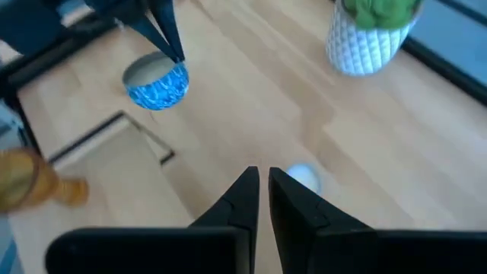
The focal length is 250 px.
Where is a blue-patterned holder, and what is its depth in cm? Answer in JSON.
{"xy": [156, 95], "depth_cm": 23.2}
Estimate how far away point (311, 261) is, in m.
0.061
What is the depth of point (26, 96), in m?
0.583
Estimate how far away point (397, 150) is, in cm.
42.7
